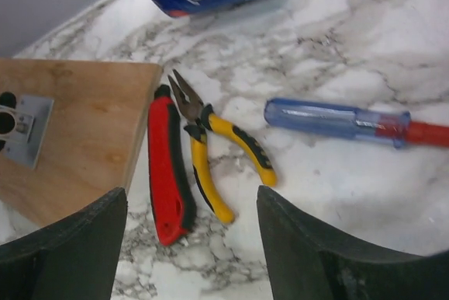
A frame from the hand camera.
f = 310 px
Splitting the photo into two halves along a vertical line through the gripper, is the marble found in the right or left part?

Right

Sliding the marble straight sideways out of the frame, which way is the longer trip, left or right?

Left

